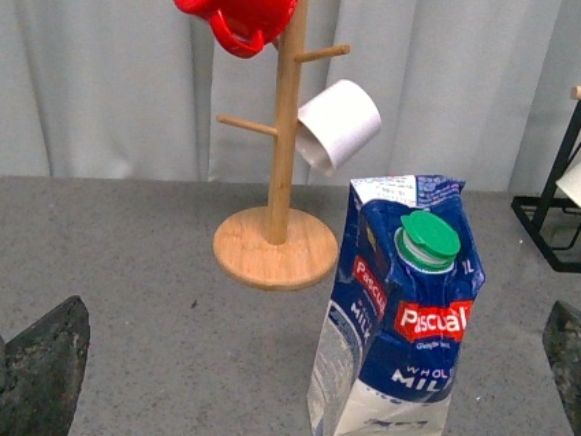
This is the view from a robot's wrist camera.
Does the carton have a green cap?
Yes, the carton has a green cap.
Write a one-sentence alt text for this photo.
A blue and white milk carton stands on a grey surface near a wooden stand holding a red mug and a white mug.
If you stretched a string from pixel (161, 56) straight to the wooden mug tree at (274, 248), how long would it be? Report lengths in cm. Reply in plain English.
24.2 cm or so.
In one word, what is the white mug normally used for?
Drinking
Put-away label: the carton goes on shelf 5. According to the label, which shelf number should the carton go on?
The carton should go on shelf 5.
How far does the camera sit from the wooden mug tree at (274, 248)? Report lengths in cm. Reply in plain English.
Maybe 56.2 cm.
